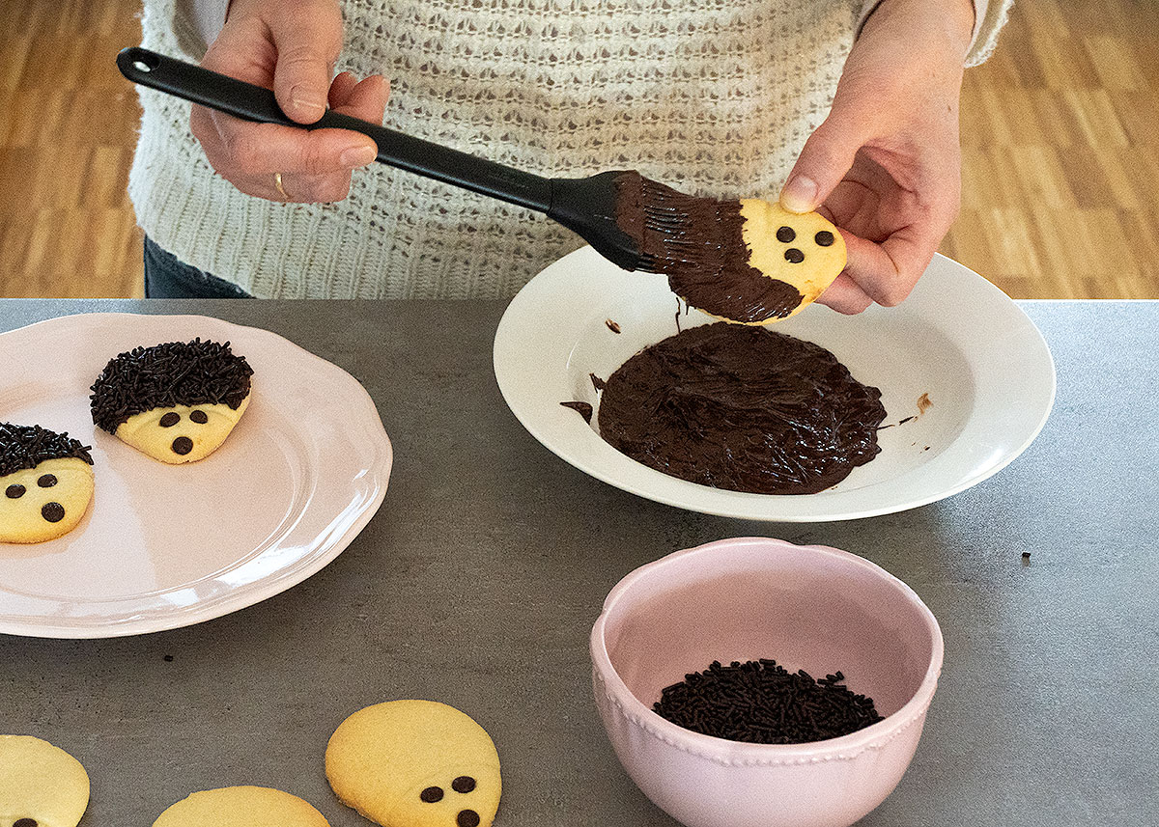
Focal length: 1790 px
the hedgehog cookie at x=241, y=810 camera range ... 23.8 inches
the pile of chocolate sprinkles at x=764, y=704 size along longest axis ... 3.1 inches
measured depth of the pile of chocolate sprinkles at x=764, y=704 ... 24.2 inches
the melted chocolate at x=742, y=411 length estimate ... 4.8 inches
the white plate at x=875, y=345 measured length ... 9.6 inches
